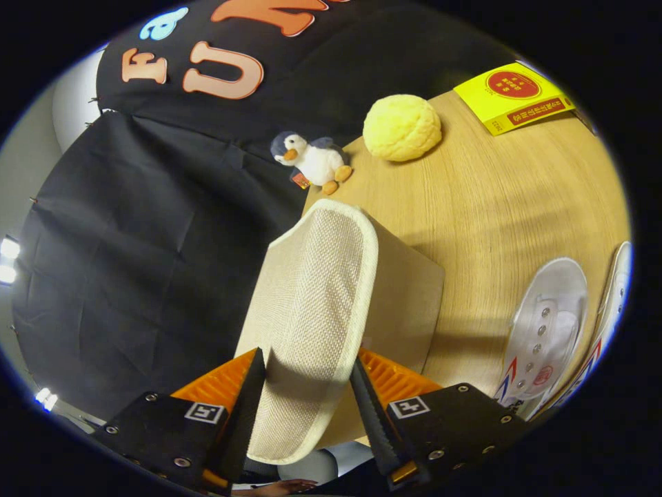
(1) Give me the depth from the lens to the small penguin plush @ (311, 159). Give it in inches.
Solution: 21.7 in
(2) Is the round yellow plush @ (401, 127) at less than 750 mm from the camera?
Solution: yep
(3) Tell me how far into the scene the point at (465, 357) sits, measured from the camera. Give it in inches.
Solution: 8.6 in
